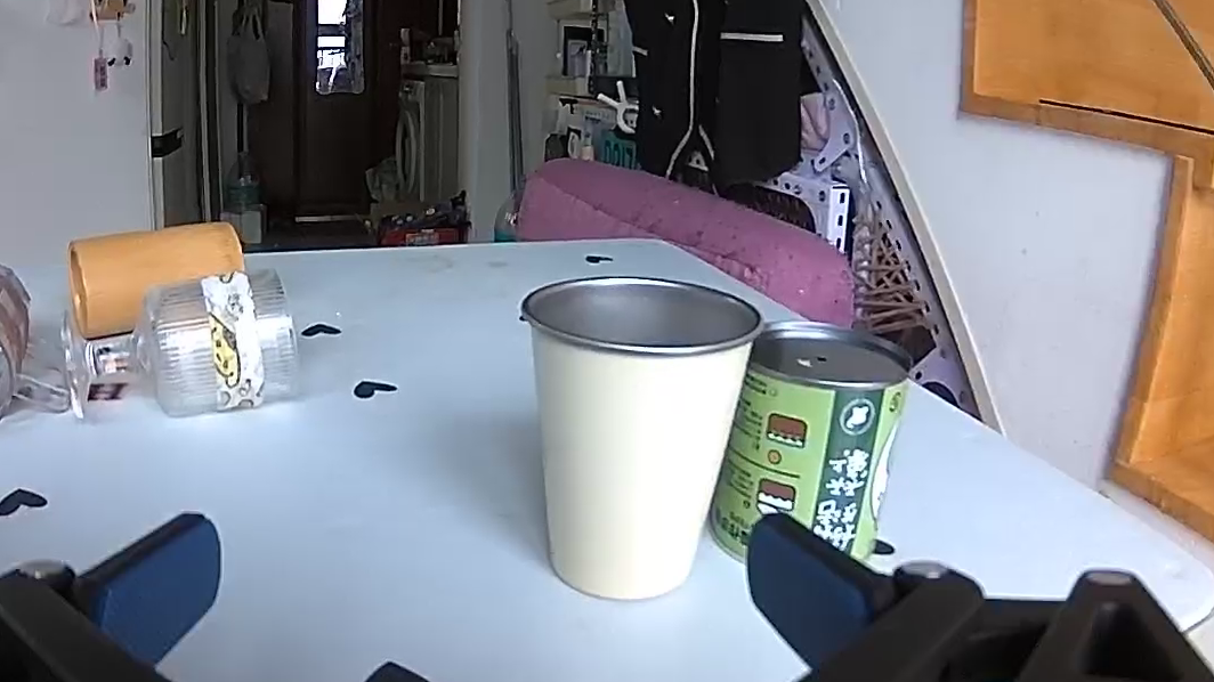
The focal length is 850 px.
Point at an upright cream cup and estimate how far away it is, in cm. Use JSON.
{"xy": [633, 433], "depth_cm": 26.7}
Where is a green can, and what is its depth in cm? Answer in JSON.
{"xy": [810, 445], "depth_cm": 28.9}
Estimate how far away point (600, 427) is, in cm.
26.9
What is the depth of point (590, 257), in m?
0.80
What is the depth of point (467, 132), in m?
2.74
